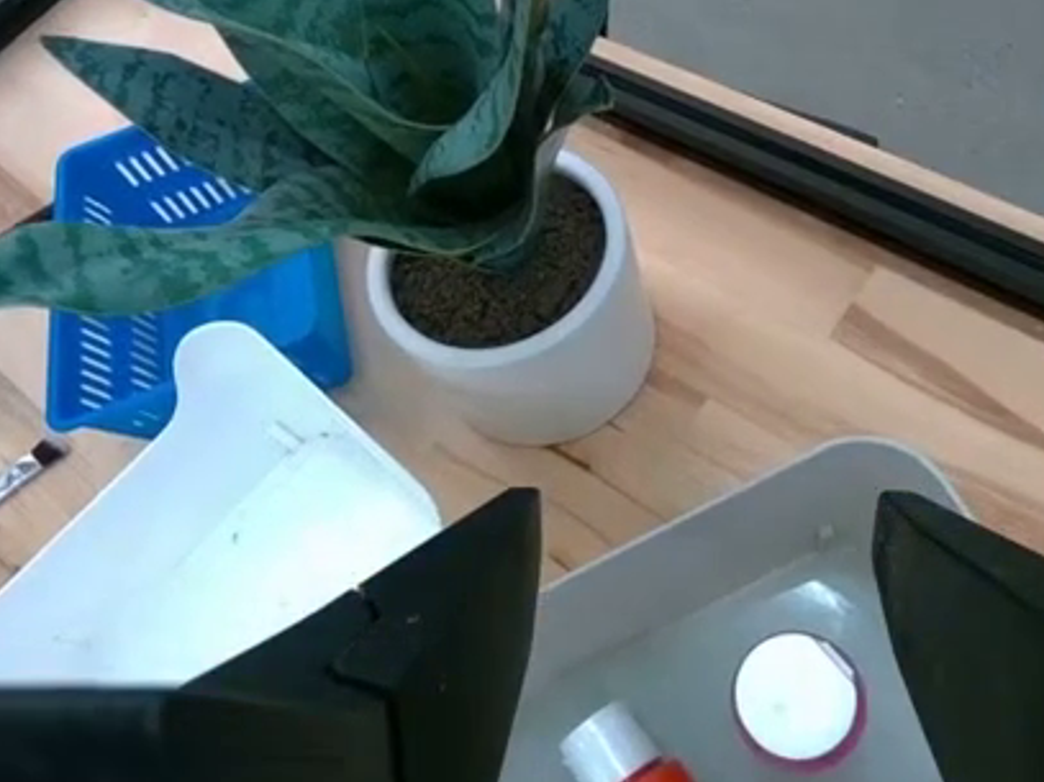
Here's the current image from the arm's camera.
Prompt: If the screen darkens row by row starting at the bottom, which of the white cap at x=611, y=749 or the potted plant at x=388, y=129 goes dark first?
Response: the white cap

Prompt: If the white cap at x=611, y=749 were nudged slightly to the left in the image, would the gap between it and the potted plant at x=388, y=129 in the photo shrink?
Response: yes

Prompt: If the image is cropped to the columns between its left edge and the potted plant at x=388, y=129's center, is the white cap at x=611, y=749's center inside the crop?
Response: no

